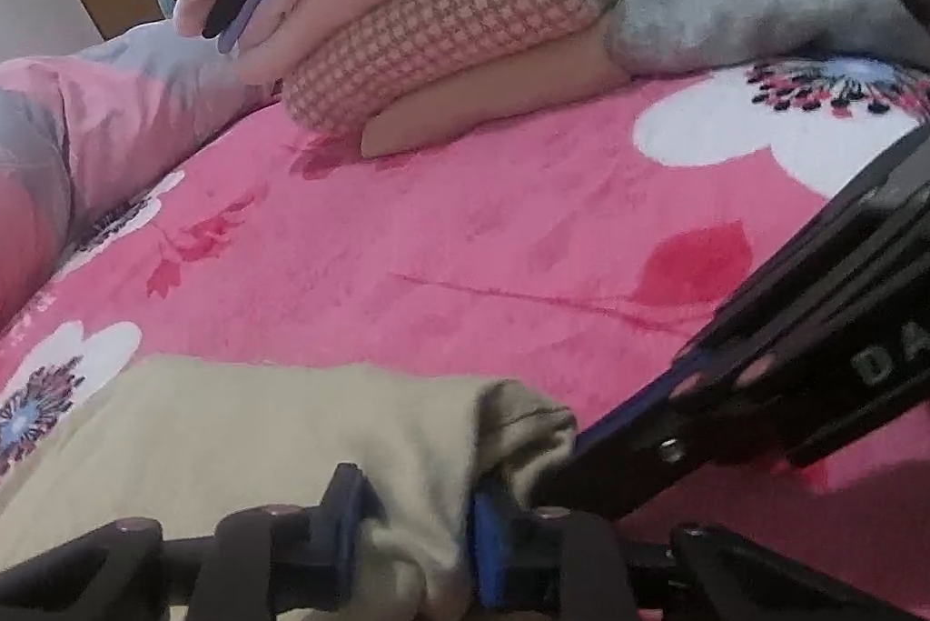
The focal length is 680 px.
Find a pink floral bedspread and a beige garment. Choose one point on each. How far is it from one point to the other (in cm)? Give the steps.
Pink floral bedspread: at (555, 251), depth ≈ 28.5 cm
Beige garment: at (566, 70), depth ≈ 42.0 cm
Gap in the image plane ≈ 14.1 cm
Depth gap = 42.0 - 28.5 = 13.5 cm
Total distance = √(gap in the image plane² + depth gap²) = √(14.1² + 13.5²) = 19.5 cm
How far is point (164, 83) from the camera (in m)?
0.882
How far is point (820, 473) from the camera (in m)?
0.150
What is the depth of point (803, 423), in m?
0.101
